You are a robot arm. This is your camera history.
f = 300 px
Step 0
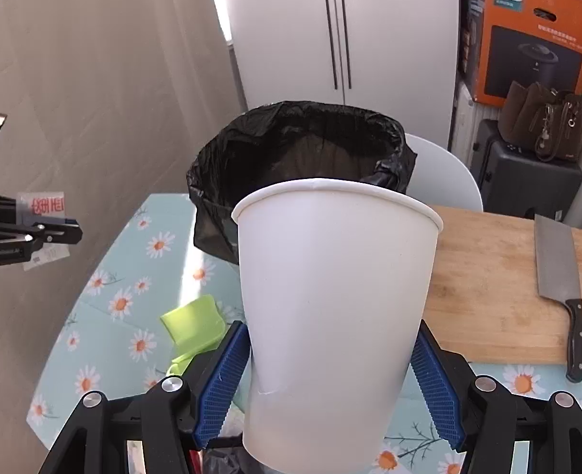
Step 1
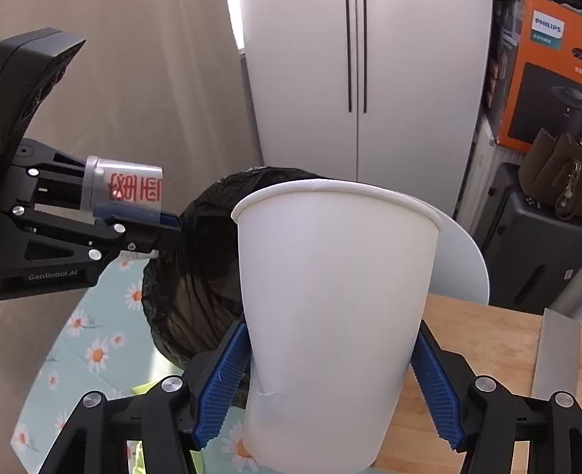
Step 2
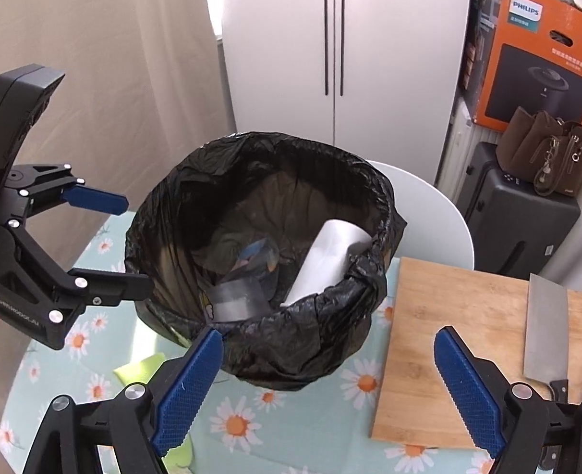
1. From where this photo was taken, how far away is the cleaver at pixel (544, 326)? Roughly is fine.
28 centimetres
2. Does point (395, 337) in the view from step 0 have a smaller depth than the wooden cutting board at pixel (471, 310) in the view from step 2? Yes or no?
Yes
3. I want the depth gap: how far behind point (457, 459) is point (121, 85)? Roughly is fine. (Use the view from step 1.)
44 centimetres
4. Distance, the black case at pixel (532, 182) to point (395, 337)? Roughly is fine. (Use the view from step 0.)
97 centimetres
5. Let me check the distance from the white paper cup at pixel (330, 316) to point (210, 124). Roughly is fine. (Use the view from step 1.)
116 centimetres
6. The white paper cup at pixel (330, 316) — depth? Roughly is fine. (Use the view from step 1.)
8 centimetres
